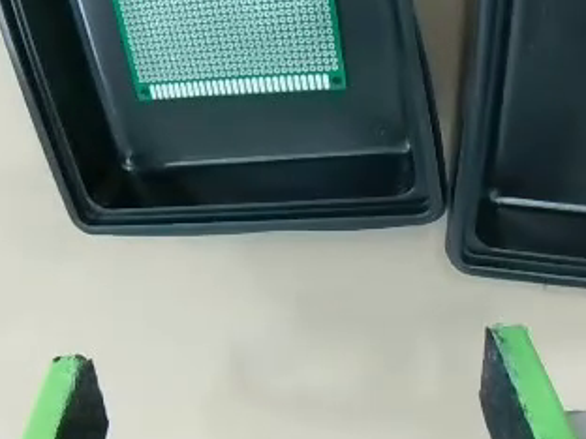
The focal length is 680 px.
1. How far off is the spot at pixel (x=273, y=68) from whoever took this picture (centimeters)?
22.8 cm
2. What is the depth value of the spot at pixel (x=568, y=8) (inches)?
7.5 in
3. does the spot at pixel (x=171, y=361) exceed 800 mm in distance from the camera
no
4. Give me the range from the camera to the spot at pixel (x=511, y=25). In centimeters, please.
19.6 cm
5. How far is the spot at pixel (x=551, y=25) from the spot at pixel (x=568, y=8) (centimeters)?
0.8 cm
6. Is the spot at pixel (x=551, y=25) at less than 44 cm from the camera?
yes
